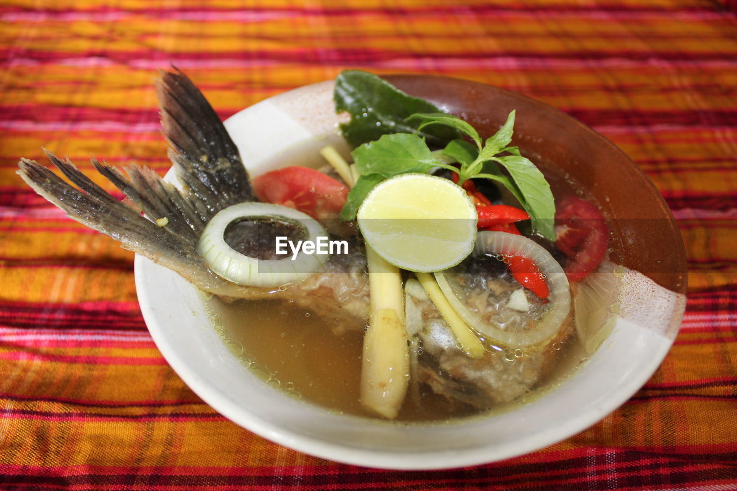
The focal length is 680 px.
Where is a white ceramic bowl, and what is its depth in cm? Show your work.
Position in the image: (360, 436)
Opposite edges: (136, 262), (611, 410)
Size in the image = sqrt((611 - 136)**2 + (410 - 262)**2) = 498 px
Actual size ~ 16.2 cm
Depth = focal length * actual size / size in the image = 680 * 16.2 / 498 = 22.1 cm
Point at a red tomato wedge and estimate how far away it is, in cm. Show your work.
Position in the image: (302, 191)
Opposite edges: (253, 181), (345, 201)
Size in the image = sqrt((345 - 253)**2 + (201 - 181)**2) = 94 px
Actual size ~ 4.2 cm
Depth = focal length * actual size / size in the image = 680 * 4.2 / 94 = 30.4 cm
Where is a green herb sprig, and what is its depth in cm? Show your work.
Position in the image: (422, 125)
Opposite edges: (336, 107), (553, 198)
Size in the image = sqrt((553 - 336)**2 + (198 - 107)**2) = 235 px
Actual size ~ 9.8 cm
Depth = focal length * actual size / size in the image = 680 * 9.8 / 235 = 28.4 cm
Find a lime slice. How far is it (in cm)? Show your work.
Position in the image: (419, 223)
Opposite edges: (359, 210), (475, 233)
Size in the image = sqrt((475 - 359)**2 + (233 - 210)**2) = 118 px
Actual size ~ 4.5 cm
Depth = focal length * actual size / size in the image = 680 * 4.5 / 118 = 25.9 cm
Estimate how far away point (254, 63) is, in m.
0.407
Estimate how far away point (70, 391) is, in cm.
26.1
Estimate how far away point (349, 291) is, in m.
0.269
